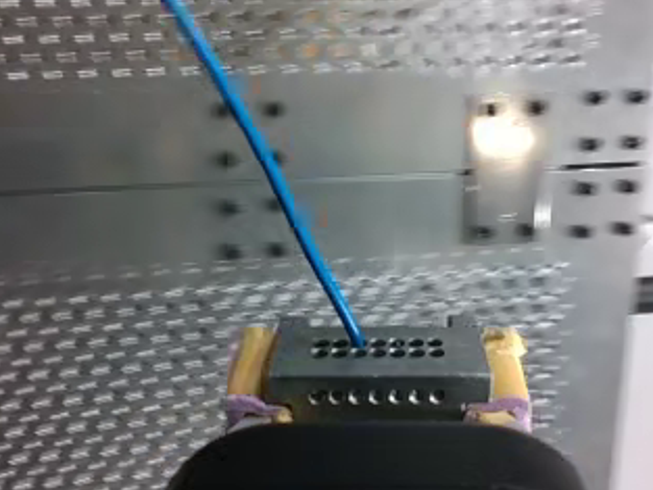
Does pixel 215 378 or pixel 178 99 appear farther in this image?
pixel 215 378

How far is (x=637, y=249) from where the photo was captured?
1.423 ft

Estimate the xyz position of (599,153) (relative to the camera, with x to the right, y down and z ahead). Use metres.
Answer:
(0.186, -0.063, 0.419)

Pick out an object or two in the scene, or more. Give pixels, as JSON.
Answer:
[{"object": "connector", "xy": [376, 388]}]

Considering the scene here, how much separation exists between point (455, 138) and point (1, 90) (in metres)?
0.281

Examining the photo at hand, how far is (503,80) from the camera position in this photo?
0.406 metres

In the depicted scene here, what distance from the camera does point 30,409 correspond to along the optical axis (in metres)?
0.438

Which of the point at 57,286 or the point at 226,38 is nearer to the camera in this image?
the point at 226,38

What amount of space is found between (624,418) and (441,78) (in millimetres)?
319

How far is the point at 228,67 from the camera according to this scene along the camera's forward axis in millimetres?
397

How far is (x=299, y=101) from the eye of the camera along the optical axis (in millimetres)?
403

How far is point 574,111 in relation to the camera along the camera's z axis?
41.2 cm

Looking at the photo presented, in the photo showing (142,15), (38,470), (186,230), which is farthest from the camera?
(38,470)

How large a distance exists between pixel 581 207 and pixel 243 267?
236mm

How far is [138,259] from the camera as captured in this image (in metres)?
0.420

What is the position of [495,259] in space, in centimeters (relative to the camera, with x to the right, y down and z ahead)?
(11.8, 1.0, 43.1)

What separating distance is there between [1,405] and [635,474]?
0.493 m

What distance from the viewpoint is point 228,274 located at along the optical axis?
16.71 inches
